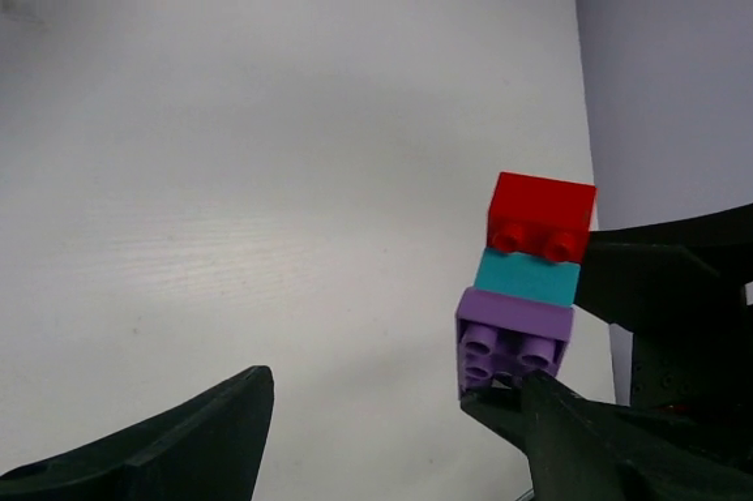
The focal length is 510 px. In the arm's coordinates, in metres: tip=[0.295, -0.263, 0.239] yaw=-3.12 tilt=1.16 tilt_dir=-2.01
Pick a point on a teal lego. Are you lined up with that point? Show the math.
Teal lego: at (517, 274)
Going straight down, the gripper lands at: (144, 369)
Offset right in the picture ≈ 0.031 m
Offset up in the picture ≈ 0.032 m
Picture right, in the arm's axes = (cos(yaw), sin(yaw)) = (cos(-3.12), sin(-3.12)) = (-1.000, -0.022)
Picture up, in the arm's axes = (-sin(yaw), cos(yaw)) = (0.022, -1.000)
Move = offset right · picture right + offset up · picture up = 0.031 · (-1.000, -0.022) + 0.032 · (0.022, -1.000) = (-0.030, -0.033) m
Target = tip + move = (0.295, -0.263) + (-0.030, -0.033) = (0.265, -0.296) m
Distance to move = √((-0.030)² + (-0.033)²) = 0.045 m
Lined up (within 0.02 m)? 0.045 ≥ 0.02, so no
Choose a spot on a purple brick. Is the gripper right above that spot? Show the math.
Purple brick: at (512, 338)
Going straight down, the gripper lands at: (144, 369)
Offset right in the picture ≈ 0.020 m
Offset up in the picture ≈ 0.012 m
Picture right, in the arm's axes = (cos(yaw), sin(yaw)) = (cos(-3.12), sin(-3.12)) = (-1.000, -0.022)
Picture up, in the arm's axes = (-sin(yaw), cos(yaw)) = (0.022, -1.000)
Move = offset right · picture right + offset up · picture up = 0.020 · (-1.000, -0.022) + 0.012 · (0.022, -1.000) = (-0.020, -0.012) m
Target = tip + move = (0.295, -0.263) + (-0.020, -0.012) = (0.275, -0.275) m
Distance to move = √((-0.020)² + (-0.012)²) = 0.023 m
Lined up (within 0.02 m)? 0.023 ≥ 0.02, so no
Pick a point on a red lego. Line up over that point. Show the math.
Red lego: at (540, 215)
Going straight down, the gripper lands at: (144, 369)
Offset right in the picture ≈ 0.031 m
Offset up in the picture ≈ 0.049 m
Picture right, in the arm's axes = (cos(yaw), sin(yaw)) = (cos(-3.12), sin(-3.12)) = (-1.000, -0.022)
Picture up, in the arm's axes = (-sin(yaw), cos(yaw)) = (0.022, -1.000)
Move = offset right · picture right + offset up · picture up = 0.031 · (-1.000, -0.022) + 0.049 · (0.022, -1.000) = (-0.030, -0.050) m
Target = tip + move = (0.295, -0.263) + (-0.030, -0.050) = (0.265, -0.313) m
Distance to move = √((-0.030)² + (-0.050)²) = 0.058 m
Already lined up (within 0.02 m)? 0.058 ≥ 0.02, so no
